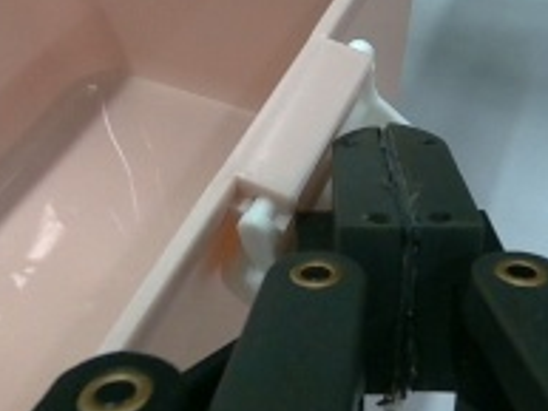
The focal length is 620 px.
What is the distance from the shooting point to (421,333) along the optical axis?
0.275 ft

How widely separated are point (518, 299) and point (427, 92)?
8.62 inches

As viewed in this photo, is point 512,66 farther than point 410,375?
Yes

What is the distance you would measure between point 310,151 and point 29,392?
160mm

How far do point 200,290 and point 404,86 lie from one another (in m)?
0.216

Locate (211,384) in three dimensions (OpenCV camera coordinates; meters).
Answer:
(-0.007, 0.019, 0.069)

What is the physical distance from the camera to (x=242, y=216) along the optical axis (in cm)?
8.0

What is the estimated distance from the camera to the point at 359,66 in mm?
92

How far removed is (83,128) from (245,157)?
0.204 meters

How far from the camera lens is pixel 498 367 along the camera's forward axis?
0.065 meters

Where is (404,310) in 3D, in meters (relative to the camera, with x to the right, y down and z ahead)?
(0.018, 0.014, 0.083)

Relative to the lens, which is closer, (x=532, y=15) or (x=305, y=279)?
(x=305, y=279)

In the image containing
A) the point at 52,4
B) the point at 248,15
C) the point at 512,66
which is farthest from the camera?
the point at 512,66

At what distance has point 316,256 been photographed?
78 millimetres

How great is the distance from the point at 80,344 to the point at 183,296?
0.480 feet

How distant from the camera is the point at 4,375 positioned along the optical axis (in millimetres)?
207

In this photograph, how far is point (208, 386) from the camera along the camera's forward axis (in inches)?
2.68

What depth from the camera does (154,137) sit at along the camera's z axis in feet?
0.869

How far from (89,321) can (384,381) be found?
0.153 metres

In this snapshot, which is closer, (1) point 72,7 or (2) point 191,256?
(2) point 191,256

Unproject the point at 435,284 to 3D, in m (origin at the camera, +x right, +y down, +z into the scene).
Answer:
(0.022, 0.011, 0.082)

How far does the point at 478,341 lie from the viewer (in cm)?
7.1

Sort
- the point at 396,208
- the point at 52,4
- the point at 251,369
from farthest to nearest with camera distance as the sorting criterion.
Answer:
the point at 52,4
the point at 396,208
the point at 251,369
